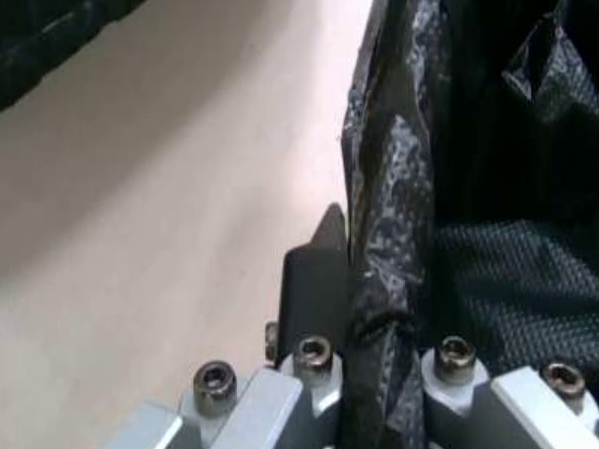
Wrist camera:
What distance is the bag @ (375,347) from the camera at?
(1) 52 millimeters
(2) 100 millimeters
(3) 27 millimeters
2

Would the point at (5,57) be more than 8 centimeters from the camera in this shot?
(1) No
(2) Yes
2

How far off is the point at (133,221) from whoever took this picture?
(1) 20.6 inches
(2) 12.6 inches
2

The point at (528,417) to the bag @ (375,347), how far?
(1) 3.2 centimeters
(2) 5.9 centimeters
1

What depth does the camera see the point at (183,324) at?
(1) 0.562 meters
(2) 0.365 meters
2

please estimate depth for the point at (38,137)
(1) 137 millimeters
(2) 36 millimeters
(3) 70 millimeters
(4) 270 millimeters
4

